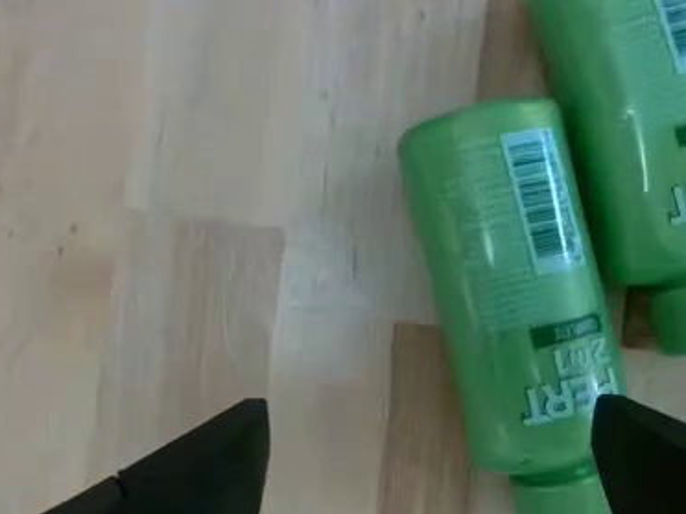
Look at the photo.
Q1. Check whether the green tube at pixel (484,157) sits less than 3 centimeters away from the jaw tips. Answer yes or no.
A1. No

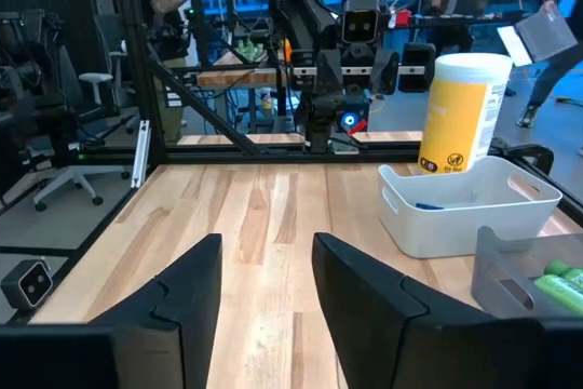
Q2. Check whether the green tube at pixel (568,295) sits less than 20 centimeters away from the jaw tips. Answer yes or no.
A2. No

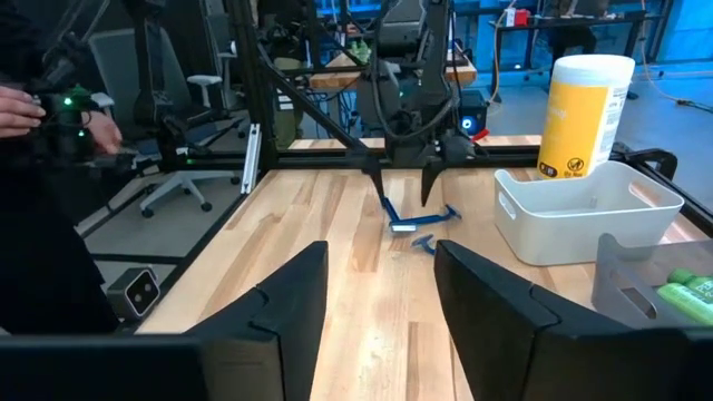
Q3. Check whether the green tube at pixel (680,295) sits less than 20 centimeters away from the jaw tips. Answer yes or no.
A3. No

